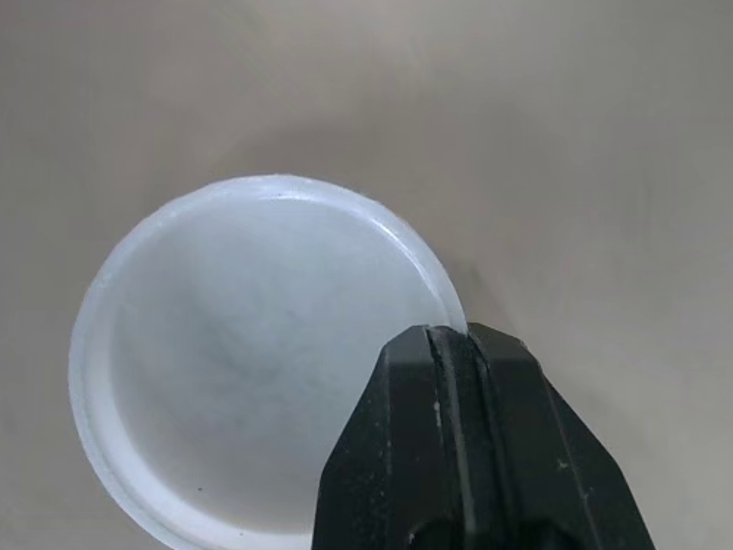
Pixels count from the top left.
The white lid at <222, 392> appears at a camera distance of 4.3in.
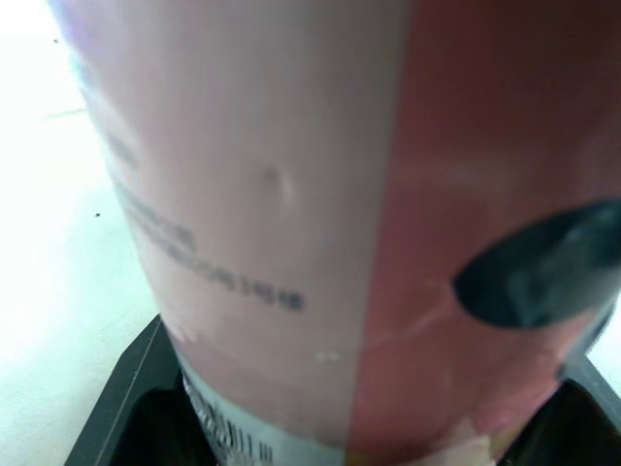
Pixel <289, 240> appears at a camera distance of 1.8in.
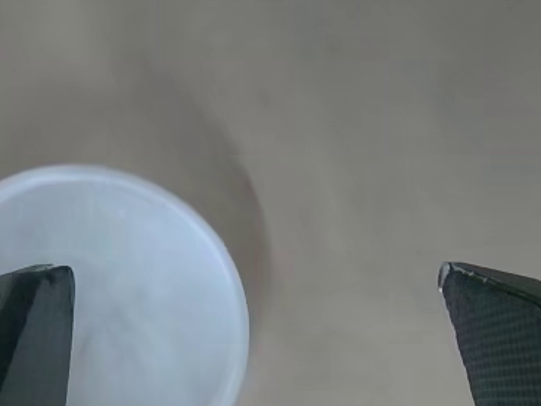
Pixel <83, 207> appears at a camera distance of 4.4in.
